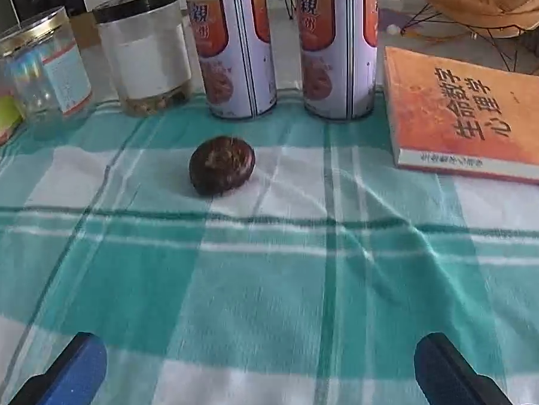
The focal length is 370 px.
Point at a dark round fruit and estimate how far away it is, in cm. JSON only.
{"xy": [221, 165], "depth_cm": 23.9}
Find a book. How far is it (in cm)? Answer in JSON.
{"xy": [457, 118], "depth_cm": 23.9}
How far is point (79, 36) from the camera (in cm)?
222.0
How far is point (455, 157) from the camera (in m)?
0.22
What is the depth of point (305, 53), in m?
0.26
